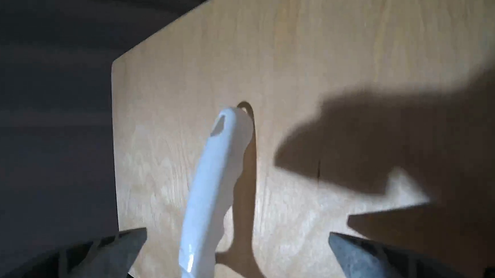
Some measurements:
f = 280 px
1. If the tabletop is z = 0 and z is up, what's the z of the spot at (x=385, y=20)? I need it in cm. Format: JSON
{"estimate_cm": 0.0}
